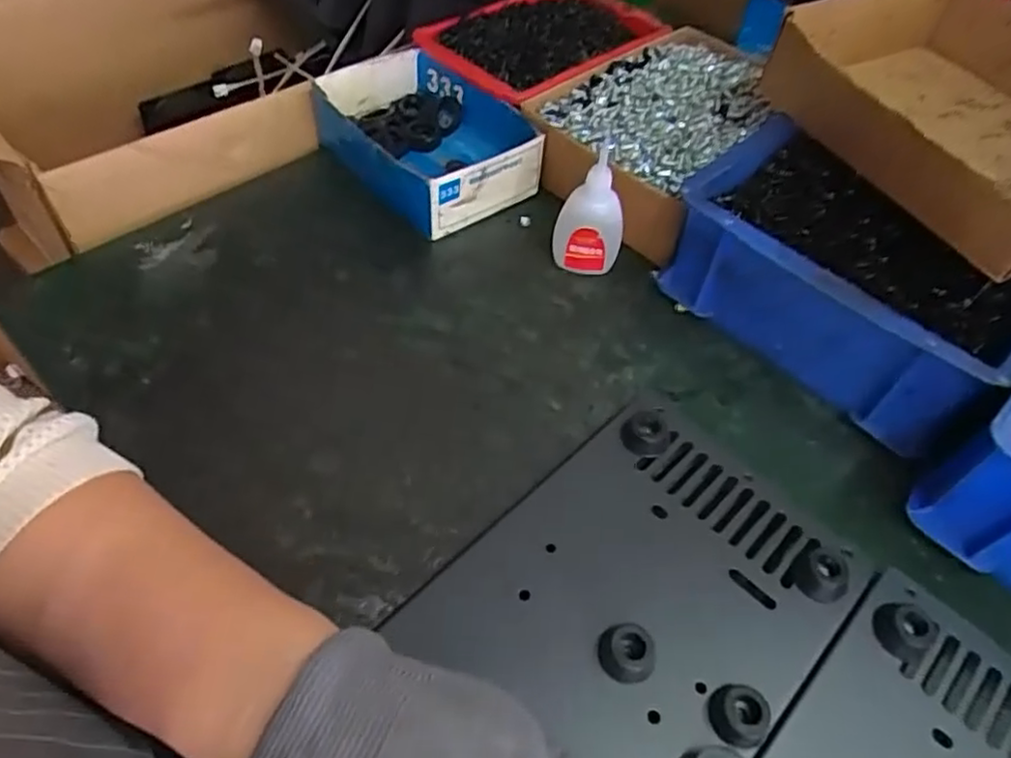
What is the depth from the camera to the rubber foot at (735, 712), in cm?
28.6
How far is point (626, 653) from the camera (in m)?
0.29
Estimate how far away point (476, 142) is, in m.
0.50
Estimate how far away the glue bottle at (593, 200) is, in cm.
45.1
